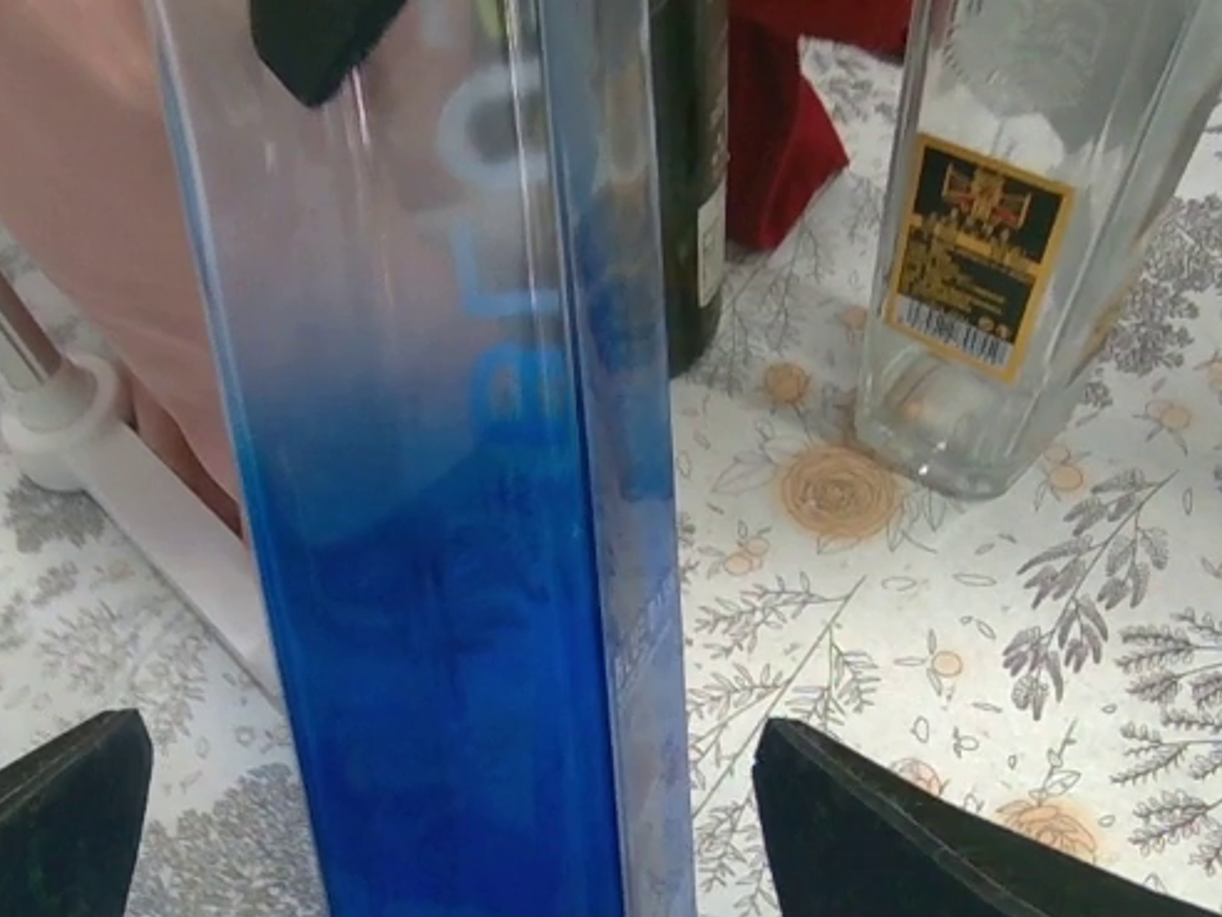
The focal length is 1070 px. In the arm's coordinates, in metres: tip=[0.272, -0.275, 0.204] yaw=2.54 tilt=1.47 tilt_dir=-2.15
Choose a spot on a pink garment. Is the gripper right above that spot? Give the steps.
Pink garment: at (31, 75)
Spot straight below the gripper: (479, 796)
Gap right in the picture: about -0.087 m
Gap up in the picture: about 0.148 m
Picture right, in the arm's axes = (cos(yaw), sin(yaw)) = (cos(2.54), sin(2.54)) = (-0.824, 0.566)
Picture up, in the arm's axes = (-sin(yaw), cos(yaw)) = (-0.566, -0.824)
Move = gap right * picture right + gap up * picture up = -0.087 * (-0.824, 0.566) + 0.148 * (-0.566, -0.824) = (-0.012, -0.171) m
Target = tip + move = (0.272, -0.275) + (-0.012, -0.171) = (0.260, -0.446) m
Length of the move = sqrt((-0.012)^2 + (-0.171)^2) = 0.171 m
Lined up (within 0.02 m)? 0.171 >= 0.02, so no
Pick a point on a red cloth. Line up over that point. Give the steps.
Red cloth: at (786, 137)
Spot straight below the gripper: (479, 796)
Gap right in the picture: about 0.101 m
Gap up in the picture: about 0.311 m
Picture right, in the arm's axes = (cos(yaw), sin(yaw)) = (cos(2.54), sin(2.54)) = (-0.824, 0.566)
Picture up, in the arm's axes = (-sin(yaw), cos(yaw)) = (-0.566, -0.824)
Move = gap right * picture right + gap up * picture up = 0.101 * (-0.824, 0.566) + 0.311 * (-0.566, -0.824) = (-0.259, -0.199) m
Target = tip + move = (0.272, -0.275) + (-0.259, -0.199) = (0.013, -0.474) m
Length of the move = sqrt((-0.259)^2 + (-0.199)^2) = 0.327 m
Already lined up (within 0.02 m)? 0.327 >= 0.02, so no
